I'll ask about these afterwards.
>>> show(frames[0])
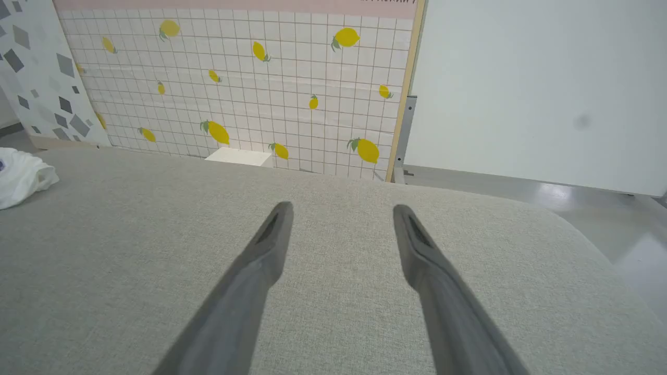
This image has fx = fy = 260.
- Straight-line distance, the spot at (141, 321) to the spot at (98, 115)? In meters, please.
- 1.304 m
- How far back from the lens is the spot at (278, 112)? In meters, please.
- 0.943 m
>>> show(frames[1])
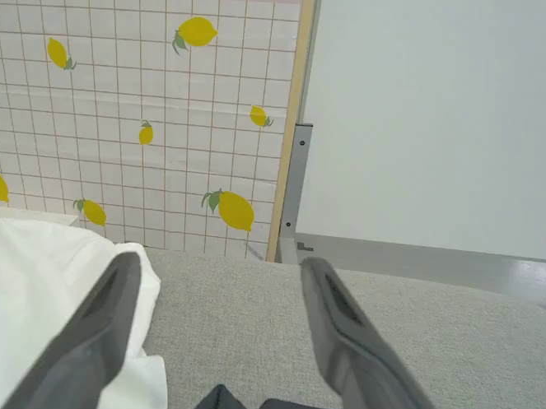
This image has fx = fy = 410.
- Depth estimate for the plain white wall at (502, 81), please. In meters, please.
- 1.015 m
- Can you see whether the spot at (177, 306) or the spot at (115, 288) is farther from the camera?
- the spot at (177, 306)
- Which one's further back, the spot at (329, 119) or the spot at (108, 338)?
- the spot at (329, 119)
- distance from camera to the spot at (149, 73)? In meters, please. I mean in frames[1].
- 0.804 m
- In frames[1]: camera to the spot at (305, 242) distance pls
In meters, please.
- 1.187 m
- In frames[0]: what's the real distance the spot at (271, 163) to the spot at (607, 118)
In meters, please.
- 1.299 m
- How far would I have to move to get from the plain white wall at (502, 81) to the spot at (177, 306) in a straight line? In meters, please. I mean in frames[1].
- 0.977 m
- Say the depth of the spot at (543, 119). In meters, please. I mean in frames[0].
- 0.958 m
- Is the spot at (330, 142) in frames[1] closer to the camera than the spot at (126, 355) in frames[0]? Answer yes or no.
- no
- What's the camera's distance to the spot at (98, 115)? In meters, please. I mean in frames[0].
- 1.098 m
